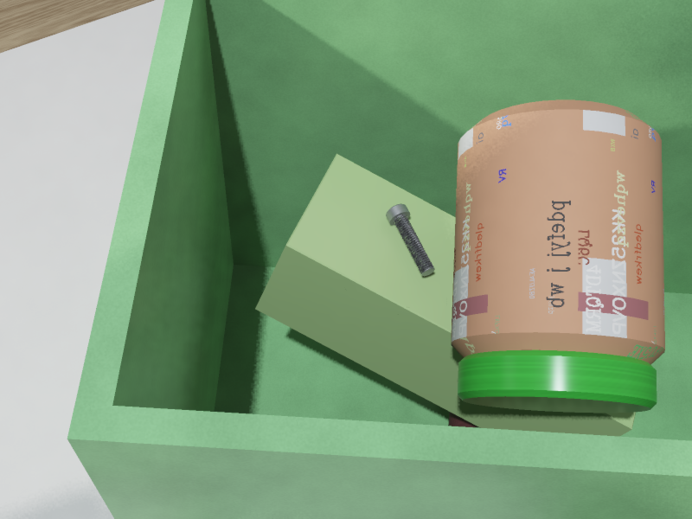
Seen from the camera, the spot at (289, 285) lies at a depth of 368 mm.
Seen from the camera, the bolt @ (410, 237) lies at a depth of 356 mm.
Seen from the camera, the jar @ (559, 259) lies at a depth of 286 mm.
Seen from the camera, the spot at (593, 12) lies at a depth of 347 mm.
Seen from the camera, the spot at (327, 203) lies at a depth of 362 mm.
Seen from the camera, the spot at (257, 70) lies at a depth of 382 mm.
